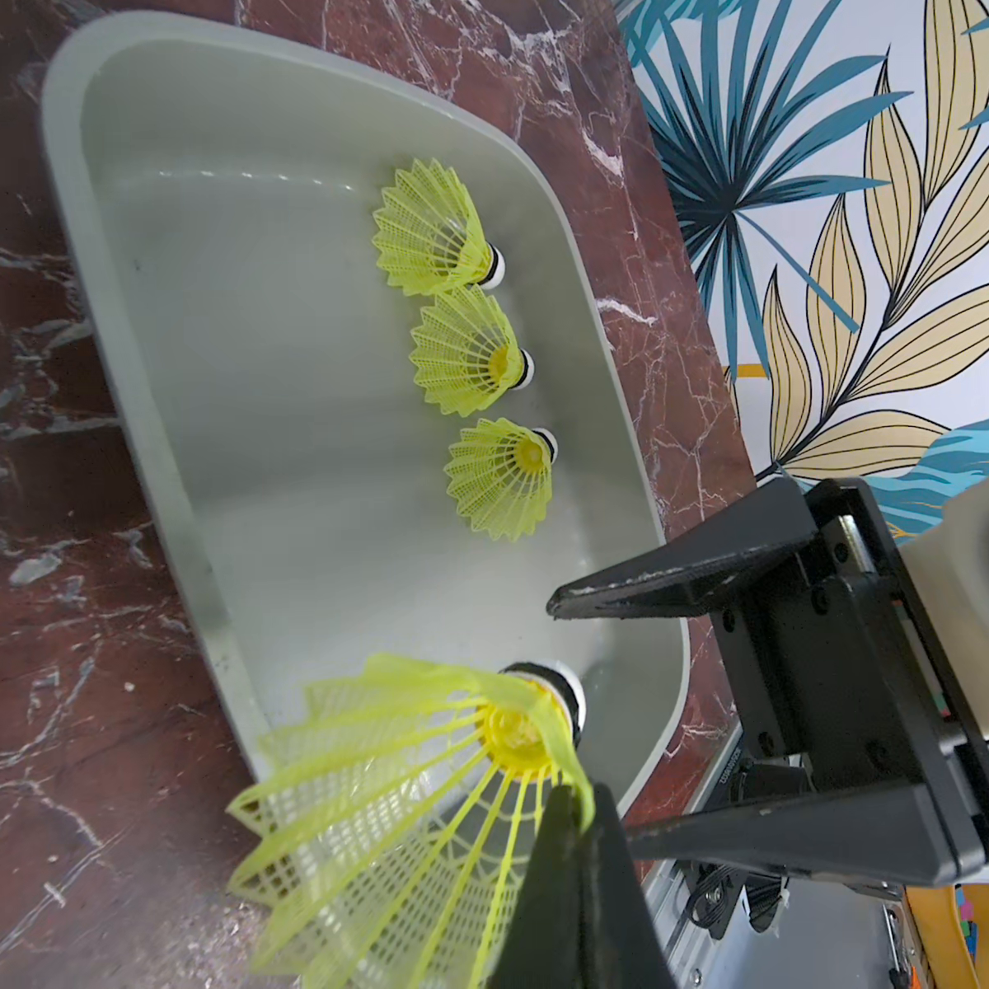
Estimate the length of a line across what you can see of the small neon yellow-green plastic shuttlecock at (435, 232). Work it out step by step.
Actual span ≈ 6.2 cm
Opposite edges: (377, 263), (476, 212)
Span in the image = √((476 − 377)² + (263 − 212)²) = 111 px
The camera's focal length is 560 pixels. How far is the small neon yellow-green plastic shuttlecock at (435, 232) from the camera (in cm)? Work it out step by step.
Depth = focal length × actual span ÷ span in the image = 560 × 6.2 ÷ 111 = 31.3 cm
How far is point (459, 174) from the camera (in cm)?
32.2
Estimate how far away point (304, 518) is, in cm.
25.1
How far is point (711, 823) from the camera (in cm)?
13.3
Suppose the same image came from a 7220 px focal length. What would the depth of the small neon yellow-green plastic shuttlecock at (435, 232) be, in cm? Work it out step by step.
Depth = focal length × actual span ÷ span in the image = 7220 × 6.2 ÷ 111 = 403.3 cm
